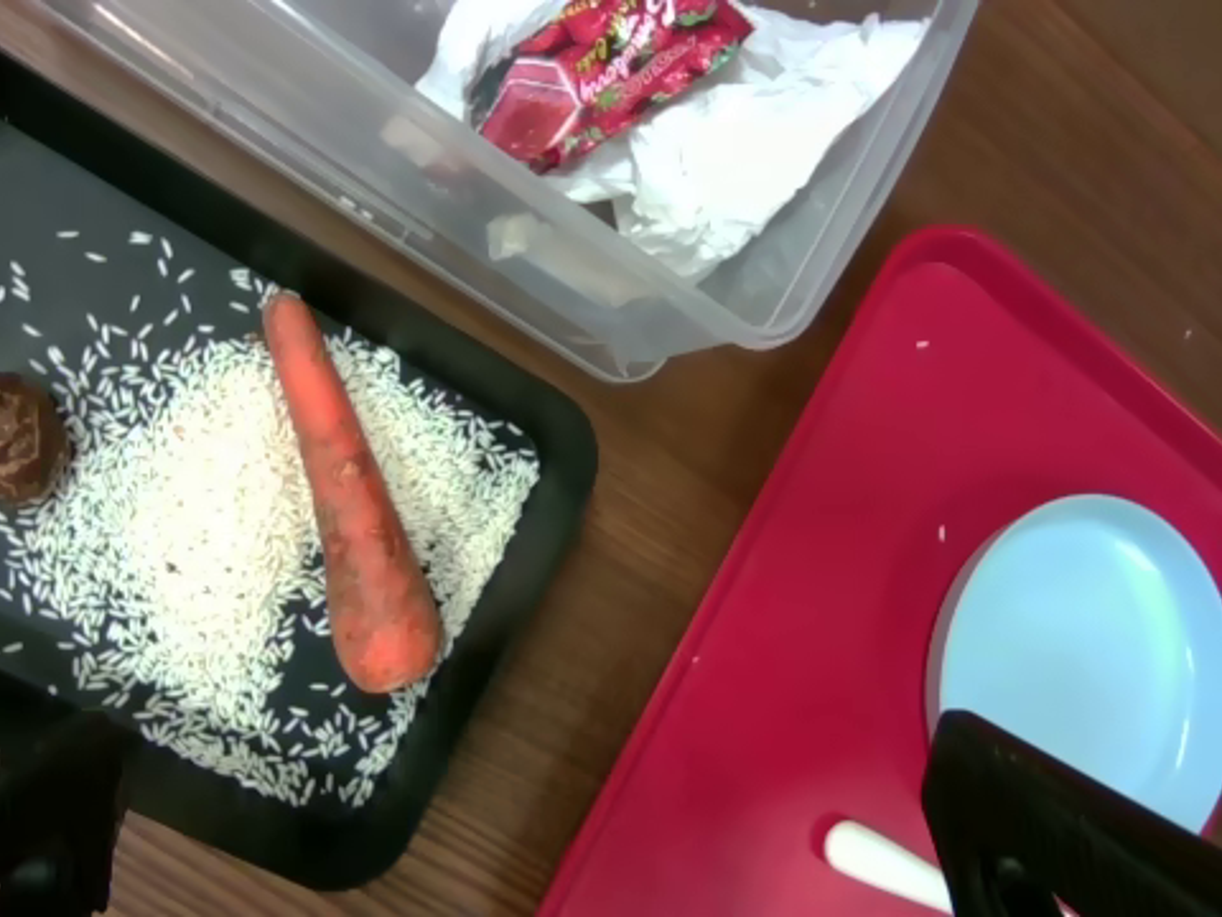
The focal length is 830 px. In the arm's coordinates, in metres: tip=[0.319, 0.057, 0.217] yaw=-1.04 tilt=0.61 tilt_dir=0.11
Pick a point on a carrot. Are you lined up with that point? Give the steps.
Carrot: at (380, 597)
Spot straight below the gripper: (371, 610)
Error right in the picture ≈ 0.003 m
Error up in the picture ≈ 0.004 m
Picture right, in the arm's axes = (cos(yaw), sin(yaw)) = (cos(-1.04), sin(-1.04)) = (0.506, -0.862)
Picture up, in the arm's axes = (-sin(yaw), cos(yaw)) = (0.862, 0.506)
Move = error right · picture right + error up · picture up = 0.003 · (0.506, -0.862) + 0.004 · (0.862, 0.506) = (0.005, -0.001) m
New position = tip + move = (0.319, 0.057) + (0.005, -0.001) = (0.324, 0.056) m
Length of the move = √(0.005² + (-0.001)²) = 0.005 m
Lined up (within 0.02 m)? 0.005 < 0.02, so yes
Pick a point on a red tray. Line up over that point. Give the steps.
Red tray: at (983, 411)
Spot straight below the gripper: (371, 610)
Error right in the picture ≈ 0.294 m
Error up in the picture ≈ 0.088 m
Picture right, in the arm's axes = (cos(yaw), sin(yaw)) = (cos(-1.04), sin(-1.04)) = (0.506, -0.862)
Picture up, in the arm's axes = (-sin(yaw), cos(yaw)) = (0.862, 0.506)
Move = error right · picture right + error up · picture up = 0.294 · (0.506, -0.862) + 0.088 · (0.862, 0.506) = (0.225, -0.209) m
New position = tip + move = (0.319, 0.057) + (0.225, -0.209) = (0.544, -0.152) m
Length of the move = √(0.225² + (-0.209)²) = 0.307 m
Already lined up (within 0.02 m)? 0.307 ≥ 0.02, so no
